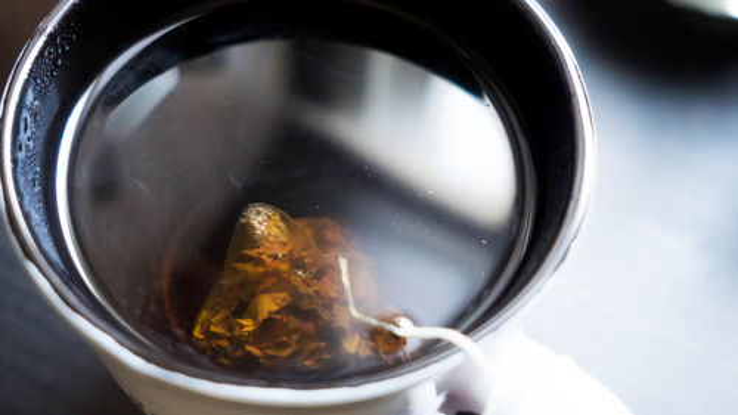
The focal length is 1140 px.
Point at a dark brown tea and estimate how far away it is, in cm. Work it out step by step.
Location: (310, 180)
Edge pixels: (62, 198), (532, 203)
Span in the image = sqrt((532 - 62)^2 + (203 - 198)^2) = 470 px
Actual span ≈ 7.9 cm
Distance = focal length * actual span / span in the image = 1140 * 7.9 / 470 = 19.2 cm
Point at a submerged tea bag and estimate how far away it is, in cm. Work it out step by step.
Location: (291, 299)
Edge pixels: (222, 278), (403, 340)
Span in the image = sqrt((403 - 222)^2 + (340 - 278)^2) = 191 px
Actual span ≈ 2.9 cm
Distance = focal length * actual span / span in the image = 1140 * 2.9 / 191 = 17.3 cm
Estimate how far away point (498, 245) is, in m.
0.184
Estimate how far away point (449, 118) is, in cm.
20.3
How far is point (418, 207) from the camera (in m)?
0.191
